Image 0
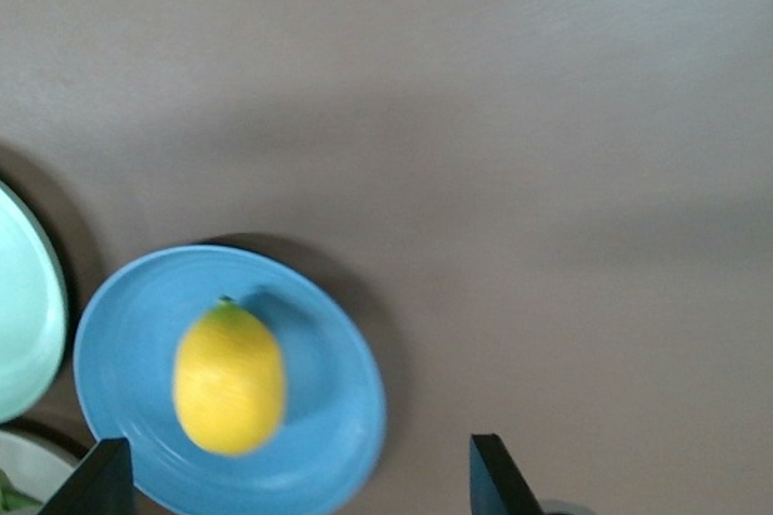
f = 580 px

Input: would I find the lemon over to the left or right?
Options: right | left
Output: left
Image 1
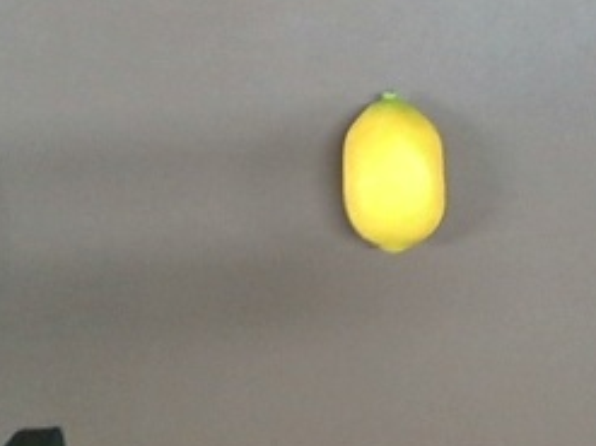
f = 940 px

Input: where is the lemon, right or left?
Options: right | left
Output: right
